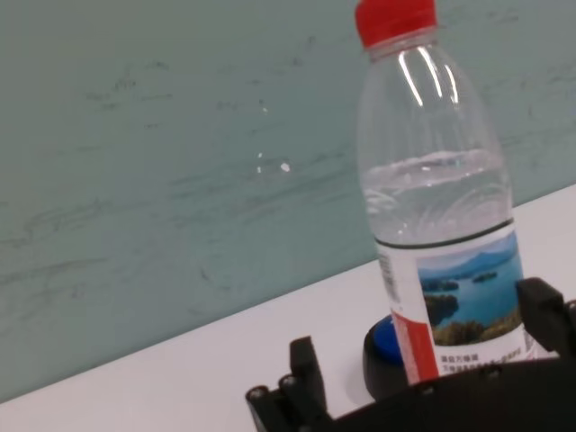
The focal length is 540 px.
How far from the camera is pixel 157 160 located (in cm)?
48.0

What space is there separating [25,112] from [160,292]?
0.189 meters

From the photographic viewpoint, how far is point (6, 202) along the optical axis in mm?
445

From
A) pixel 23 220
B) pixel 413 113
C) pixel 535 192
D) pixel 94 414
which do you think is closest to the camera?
pixel 413 113

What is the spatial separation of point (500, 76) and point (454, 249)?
1.455ft

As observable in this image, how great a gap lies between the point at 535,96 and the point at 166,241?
0.436 meters

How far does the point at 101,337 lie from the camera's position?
491 mm

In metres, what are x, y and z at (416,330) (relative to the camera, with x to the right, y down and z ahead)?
(0.053, 0.045, 0.235)

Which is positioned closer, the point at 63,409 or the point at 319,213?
the point at 63,409

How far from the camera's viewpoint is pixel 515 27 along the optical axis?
1.921 feet

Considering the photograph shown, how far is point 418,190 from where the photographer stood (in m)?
0.216

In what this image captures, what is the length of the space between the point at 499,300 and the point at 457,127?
2.85 inches

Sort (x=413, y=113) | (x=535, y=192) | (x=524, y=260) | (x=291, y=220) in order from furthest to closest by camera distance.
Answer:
1. (x=535, y=192)
2. (x=291, y=220)
3. (x=524, y=260)
4. (x=413, y=113)

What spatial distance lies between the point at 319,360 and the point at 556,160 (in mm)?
415

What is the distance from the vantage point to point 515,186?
0.628 metres

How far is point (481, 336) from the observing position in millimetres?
226

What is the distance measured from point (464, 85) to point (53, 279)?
38.4 cm

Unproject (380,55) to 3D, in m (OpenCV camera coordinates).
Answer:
(0.035, -0.069, 0.221)

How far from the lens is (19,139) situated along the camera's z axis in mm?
440

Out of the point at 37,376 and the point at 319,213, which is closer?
the point at 37,376

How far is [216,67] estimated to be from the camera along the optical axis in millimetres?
484

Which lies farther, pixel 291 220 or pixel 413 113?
pixel 291 220

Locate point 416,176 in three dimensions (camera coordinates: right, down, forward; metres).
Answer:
(0.049, -0.020, 0.216)
